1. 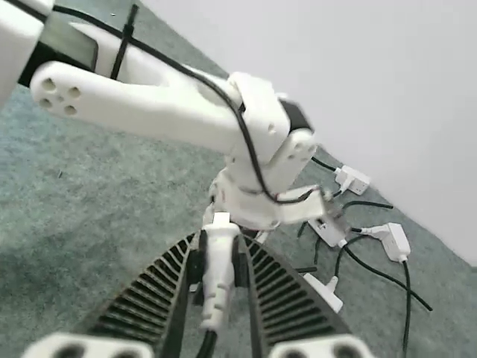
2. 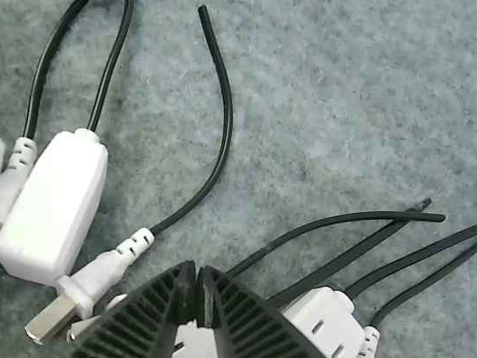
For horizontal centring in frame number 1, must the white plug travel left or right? Left
